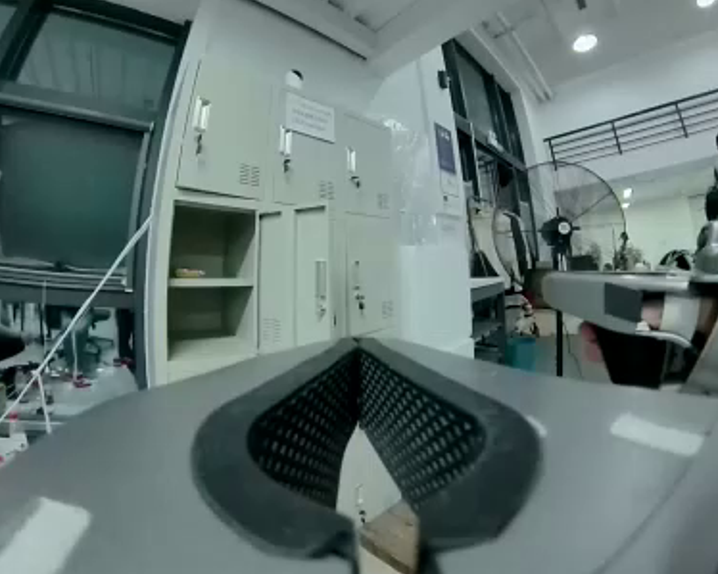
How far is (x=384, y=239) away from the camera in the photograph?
3.898ft

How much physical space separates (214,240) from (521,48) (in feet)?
19.850

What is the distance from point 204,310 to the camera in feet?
3.680

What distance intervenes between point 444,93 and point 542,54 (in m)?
4.216

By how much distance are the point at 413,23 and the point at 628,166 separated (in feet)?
19.294

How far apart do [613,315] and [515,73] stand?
22.106 ft

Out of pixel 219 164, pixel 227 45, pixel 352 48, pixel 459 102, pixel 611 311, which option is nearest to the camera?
pixel 611 311

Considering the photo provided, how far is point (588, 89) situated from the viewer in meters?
4.248

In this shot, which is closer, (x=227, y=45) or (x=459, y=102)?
(x=227, y=45)

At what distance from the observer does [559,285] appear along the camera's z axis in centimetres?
16.7

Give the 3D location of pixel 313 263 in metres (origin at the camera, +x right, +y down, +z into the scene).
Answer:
(-0.117, -0.057, 0.751)

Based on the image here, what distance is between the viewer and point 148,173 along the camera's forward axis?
1114mm

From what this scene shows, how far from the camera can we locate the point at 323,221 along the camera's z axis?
72.6cm

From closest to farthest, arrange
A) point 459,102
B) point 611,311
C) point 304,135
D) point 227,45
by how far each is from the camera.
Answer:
point 611,311
point 304,135
point 227,45
point 459,102

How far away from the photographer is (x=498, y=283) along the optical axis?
2140 millimetres

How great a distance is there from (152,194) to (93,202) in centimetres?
29.8

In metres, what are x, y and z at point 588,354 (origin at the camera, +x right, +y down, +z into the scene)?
(0.174, 0.062, 0.196)

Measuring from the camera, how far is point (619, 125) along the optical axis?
4062 mm

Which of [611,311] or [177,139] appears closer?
[611,311]

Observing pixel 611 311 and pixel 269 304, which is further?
pixel 269 304

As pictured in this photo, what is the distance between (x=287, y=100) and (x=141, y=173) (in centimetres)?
83.6

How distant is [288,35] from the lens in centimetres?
127.2

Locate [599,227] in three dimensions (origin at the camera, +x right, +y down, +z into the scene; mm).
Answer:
(1334, -251, 1307)
